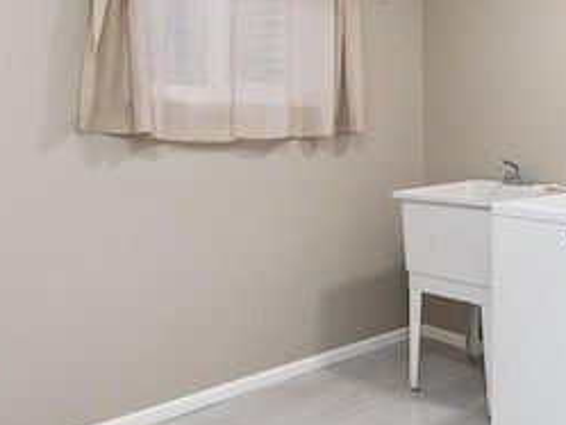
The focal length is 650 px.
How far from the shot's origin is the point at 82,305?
2.64 metres

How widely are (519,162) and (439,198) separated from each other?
68 centimetres

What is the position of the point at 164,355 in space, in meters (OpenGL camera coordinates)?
(-0.44, -0.56, -2.84)

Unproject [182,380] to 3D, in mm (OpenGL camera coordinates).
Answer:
(-373, -679, -2892)

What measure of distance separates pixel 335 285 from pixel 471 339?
0.73 metres

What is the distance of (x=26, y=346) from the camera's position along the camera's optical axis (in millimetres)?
2538

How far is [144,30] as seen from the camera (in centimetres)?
253

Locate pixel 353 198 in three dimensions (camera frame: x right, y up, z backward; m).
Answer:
(0.39, 0.08, -3.35)

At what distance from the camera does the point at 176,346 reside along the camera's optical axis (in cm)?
286

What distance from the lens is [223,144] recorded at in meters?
2.89

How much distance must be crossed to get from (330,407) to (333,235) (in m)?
0.84

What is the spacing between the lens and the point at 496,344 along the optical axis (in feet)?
7.15

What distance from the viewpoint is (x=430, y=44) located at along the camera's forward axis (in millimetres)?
3469

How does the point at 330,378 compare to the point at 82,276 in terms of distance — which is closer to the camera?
the point at 82,276

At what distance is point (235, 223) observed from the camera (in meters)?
2.97

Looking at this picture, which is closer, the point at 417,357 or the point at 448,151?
the point at 417,357

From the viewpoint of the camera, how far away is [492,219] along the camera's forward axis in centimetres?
225

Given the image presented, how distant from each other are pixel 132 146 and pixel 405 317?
177 centimetres

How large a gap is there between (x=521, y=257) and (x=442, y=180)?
1.49m

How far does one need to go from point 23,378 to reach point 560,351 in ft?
6.02
